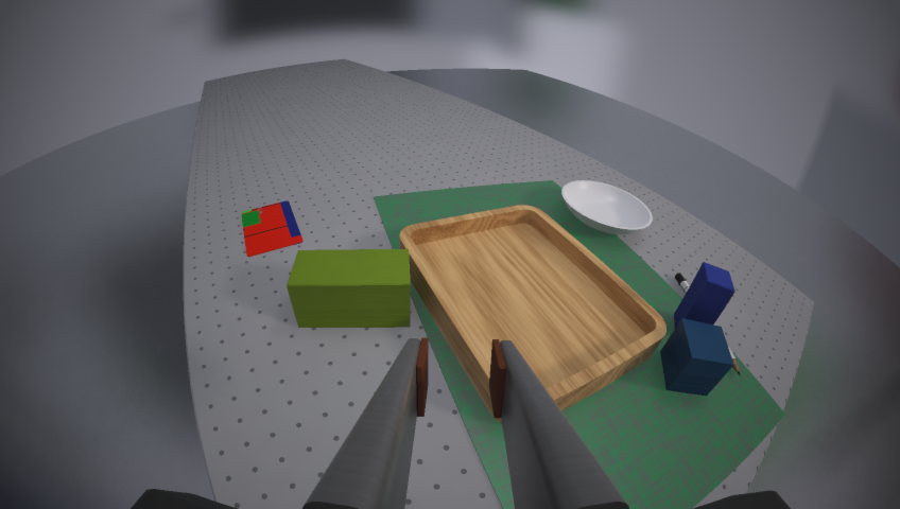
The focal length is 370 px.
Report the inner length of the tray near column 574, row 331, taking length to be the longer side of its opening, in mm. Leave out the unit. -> 166
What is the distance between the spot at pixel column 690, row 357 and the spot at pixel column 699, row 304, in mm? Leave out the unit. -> 59
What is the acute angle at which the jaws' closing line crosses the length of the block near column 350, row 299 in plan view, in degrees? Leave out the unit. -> 8
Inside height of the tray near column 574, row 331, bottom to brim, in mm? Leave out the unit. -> 15
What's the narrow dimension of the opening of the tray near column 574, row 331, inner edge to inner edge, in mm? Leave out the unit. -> 124
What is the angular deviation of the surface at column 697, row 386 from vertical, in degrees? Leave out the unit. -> 0
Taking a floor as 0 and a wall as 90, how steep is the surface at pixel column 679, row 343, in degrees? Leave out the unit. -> 90
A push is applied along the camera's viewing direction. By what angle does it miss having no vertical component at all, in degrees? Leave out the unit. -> 37
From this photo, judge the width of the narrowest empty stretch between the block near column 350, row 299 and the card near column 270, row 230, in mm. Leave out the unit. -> 66
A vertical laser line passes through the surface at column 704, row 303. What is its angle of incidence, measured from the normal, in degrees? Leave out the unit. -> 90
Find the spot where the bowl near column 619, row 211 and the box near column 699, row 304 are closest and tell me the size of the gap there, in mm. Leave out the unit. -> 95
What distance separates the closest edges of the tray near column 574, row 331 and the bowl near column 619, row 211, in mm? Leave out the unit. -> 38
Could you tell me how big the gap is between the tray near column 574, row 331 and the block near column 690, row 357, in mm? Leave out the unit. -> 7
